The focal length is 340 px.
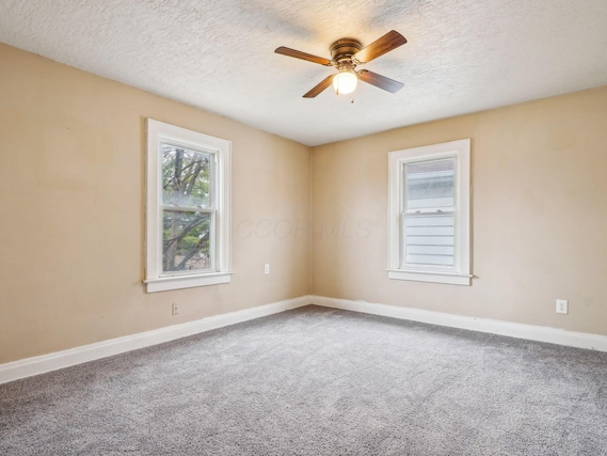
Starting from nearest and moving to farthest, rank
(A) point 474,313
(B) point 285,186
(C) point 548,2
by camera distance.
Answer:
1. (C) point 548,2
2. (A) point 474,313
3. (B) point 285,186

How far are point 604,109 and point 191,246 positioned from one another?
14.1 ft

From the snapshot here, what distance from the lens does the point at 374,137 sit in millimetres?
4626

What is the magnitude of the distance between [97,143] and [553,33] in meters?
3.62

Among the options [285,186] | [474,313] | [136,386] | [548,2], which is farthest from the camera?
[285,186]

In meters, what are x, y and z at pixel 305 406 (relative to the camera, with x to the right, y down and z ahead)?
(0.01, 1.11, 2.10)

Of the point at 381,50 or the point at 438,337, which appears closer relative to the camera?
the point at 381,50

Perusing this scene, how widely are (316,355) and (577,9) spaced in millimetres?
3067

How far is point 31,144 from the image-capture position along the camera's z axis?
8.46 feet

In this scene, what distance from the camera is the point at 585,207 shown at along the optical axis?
10.5 ft

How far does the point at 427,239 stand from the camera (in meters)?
4.24

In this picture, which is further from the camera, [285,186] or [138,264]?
[285,186]

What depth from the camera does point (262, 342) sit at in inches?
132

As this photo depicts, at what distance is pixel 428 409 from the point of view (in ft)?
6.78

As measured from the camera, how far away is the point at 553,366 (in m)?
2.73

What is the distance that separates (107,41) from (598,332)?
189 inches

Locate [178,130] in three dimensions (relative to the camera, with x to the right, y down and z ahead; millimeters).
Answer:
(-1311, -1020, 3534)

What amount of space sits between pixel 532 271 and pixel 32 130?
185 inches

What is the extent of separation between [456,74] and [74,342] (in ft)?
12.9

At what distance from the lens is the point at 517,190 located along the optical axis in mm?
3560

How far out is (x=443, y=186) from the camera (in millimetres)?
4123

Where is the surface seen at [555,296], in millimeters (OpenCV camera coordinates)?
(2499, 678, 3339)

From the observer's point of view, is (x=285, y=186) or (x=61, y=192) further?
(x=285, y=186)
